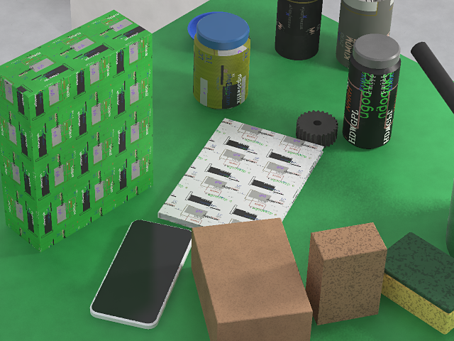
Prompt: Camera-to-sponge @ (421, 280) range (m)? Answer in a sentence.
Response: That's 1.50 m.

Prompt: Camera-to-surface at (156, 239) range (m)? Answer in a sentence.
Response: That's 1.58 m.

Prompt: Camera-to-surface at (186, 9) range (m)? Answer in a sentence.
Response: That's 3.00 m.

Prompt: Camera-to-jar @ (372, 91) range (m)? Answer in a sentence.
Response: That's 1.66 m.

